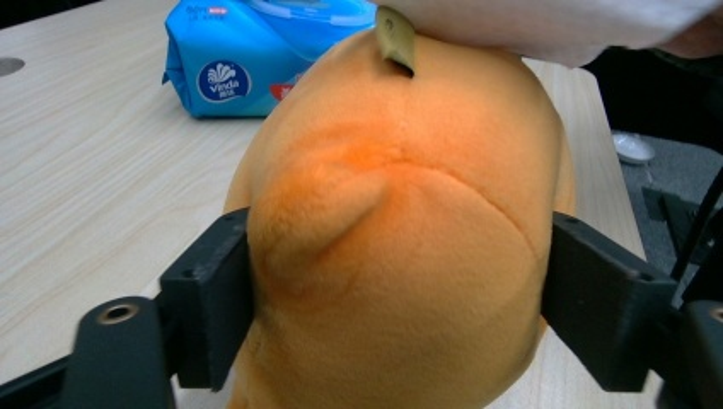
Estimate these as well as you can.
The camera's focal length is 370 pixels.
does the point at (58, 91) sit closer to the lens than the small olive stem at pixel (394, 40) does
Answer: nope
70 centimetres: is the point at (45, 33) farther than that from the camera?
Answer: nope
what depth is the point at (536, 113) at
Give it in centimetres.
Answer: 7.8
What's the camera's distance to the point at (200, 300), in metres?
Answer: 0.062
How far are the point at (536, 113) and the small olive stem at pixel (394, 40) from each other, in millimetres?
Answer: 34
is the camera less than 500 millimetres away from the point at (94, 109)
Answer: yep
